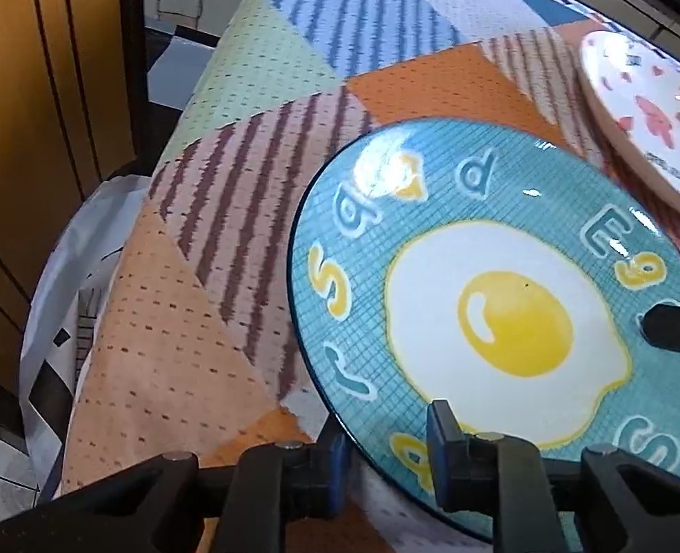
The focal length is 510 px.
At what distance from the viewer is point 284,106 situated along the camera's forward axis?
246mm

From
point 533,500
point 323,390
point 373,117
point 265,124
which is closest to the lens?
point 533,500

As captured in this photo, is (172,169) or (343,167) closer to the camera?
(343,167)

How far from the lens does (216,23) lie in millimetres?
1253

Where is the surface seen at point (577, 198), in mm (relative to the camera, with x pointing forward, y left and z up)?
(223, -111, 38)

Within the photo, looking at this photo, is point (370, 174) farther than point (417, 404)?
Yes

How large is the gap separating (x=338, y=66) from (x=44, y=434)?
1.191 ft

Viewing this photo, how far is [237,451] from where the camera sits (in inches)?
6.48

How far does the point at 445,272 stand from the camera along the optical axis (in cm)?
19.9

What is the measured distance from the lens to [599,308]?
8.11 inches

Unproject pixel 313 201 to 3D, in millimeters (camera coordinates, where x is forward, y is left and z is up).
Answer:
(176, 9, 26)

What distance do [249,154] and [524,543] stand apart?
0.653 feet

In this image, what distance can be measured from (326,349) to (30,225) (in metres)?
0.358

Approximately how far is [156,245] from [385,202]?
0.091m

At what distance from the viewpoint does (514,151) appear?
225 mm

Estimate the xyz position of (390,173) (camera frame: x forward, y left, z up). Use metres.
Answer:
(0.202, -0.019, 0.041)

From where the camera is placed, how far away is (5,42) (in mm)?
275

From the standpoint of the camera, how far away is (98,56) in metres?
0.393

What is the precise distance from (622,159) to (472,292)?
20.7 cm

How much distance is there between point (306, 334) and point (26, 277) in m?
0.366

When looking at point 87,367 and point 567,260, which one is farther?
point 567,260

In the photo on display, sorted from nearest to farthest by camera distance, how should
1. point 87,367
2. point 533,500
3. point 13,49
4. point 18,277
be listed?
point 533,500
point 87,367
point 13,49
point 18,277

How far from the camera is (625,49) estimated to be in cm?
35.7
